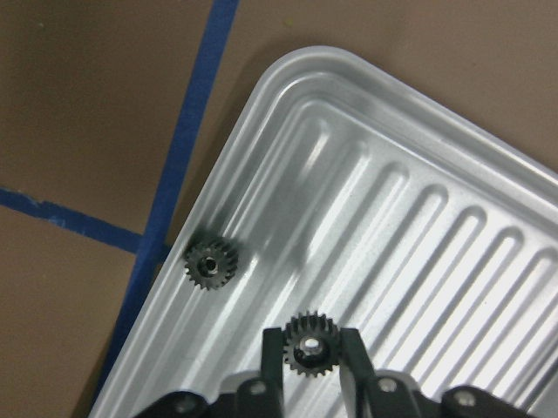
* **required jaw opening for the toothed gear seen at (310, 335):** 1.9 cm.
